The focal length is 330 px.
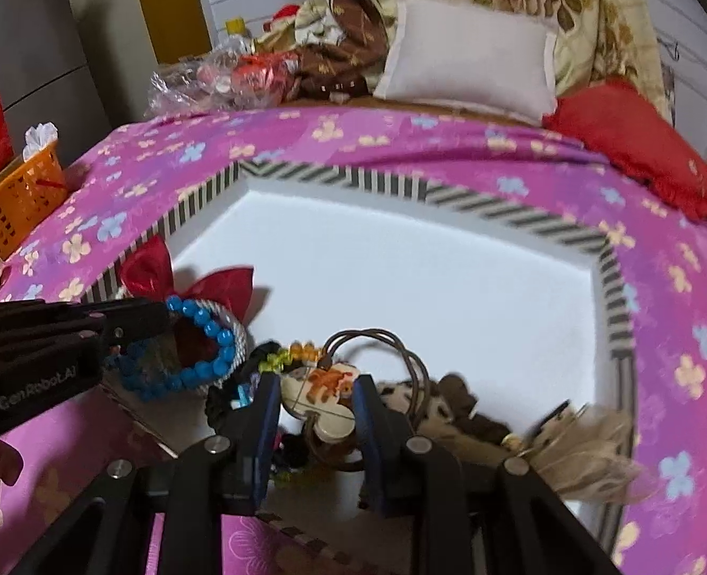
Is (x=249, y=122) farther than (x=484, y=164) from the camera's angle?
Yes

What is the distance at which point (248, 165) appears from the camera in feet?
0.928

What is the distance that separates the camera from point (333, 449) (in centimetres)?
11.5

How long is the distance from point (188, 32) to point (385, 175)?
4.094ft

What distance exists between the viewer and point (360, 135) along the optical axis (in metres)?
0.384

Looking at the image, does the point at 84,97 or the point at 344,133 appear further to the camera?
the point at 84,97

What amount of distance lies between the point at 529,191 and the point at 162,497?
35.8cm

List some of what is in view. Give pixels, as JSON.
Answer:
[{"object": "leopard-print hair tie", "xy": [433, 398]}]

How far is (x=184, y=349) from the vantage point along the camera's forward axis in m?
0.168

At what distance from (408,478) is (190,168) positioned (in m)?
0.448

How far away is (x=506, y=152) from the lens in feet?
1.052

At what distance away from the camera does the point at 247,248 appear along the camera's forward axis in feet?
0.795

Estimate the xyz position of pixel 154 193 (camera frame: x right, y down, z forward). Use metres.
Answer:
(-0.252, -0.125, 0.349)

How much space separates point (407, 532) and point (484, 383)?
84 mm

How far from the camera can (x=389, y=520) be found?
11.4cm

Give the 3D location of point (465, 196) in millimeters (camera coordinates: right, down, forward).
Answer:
(82, -66, 220)

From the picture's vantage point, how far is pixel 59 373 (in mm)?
63
